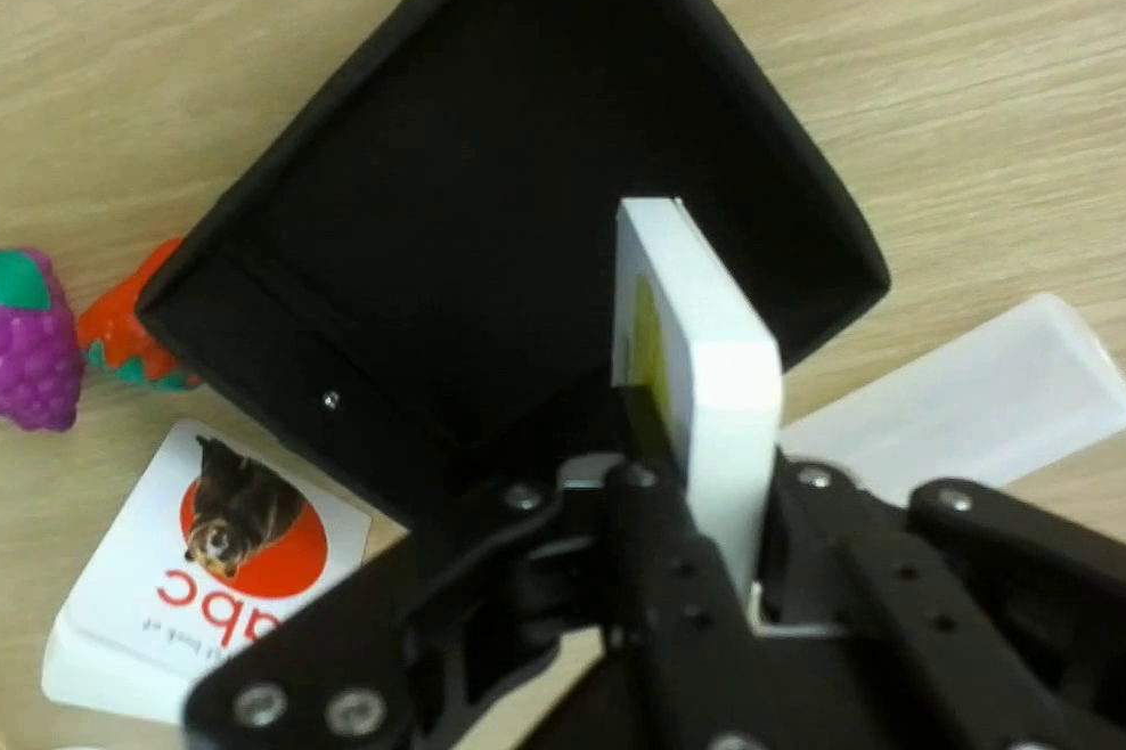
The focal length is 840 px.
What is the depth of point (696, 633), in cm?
8.7
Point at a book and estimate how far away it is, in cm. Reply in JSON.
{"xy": [233, 540], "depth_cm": 30.7}
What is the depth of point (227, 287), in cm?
26.8
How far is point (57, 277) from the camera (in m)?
0.300
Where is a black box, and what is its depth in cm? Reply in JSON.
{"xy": [380, 295], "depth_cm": 29.7}
